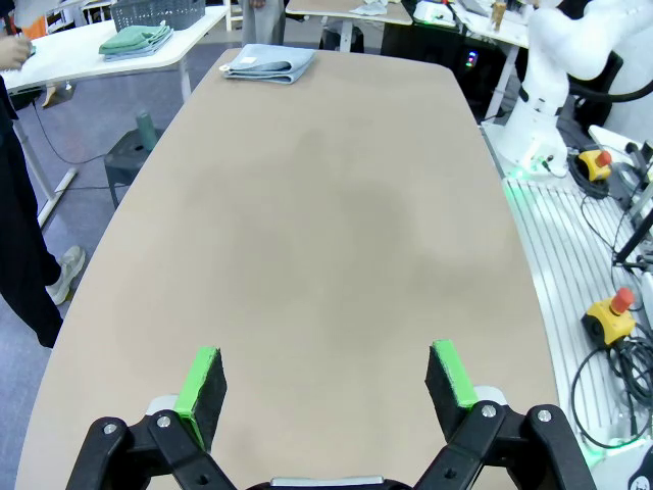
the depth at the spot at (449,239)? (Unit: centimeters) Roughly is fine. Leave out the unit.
49
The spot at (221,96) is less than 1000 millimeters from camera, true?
yes
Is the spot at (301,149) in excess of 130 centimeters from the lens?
no
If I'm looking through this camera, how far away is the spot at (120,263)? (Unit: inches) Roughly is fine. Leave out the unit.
17
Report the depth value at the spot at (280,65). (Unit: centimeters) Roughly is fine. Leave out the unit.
75
